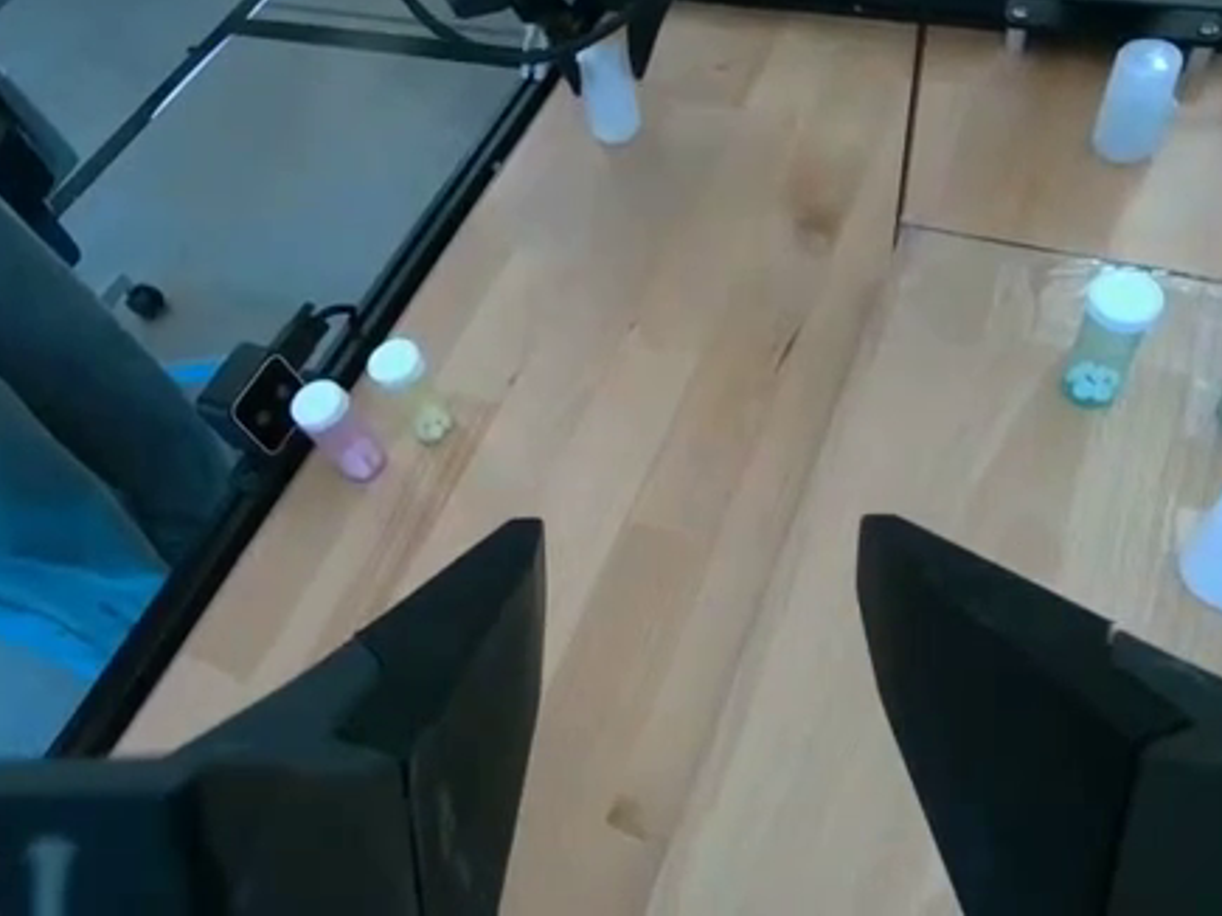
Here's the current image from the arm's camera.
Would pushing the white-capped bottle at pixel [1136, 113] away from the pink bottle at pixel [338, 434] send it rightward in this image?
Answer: yes
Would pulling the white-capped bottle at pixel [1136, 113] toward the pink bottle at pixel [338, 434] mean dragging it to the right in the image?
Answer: no
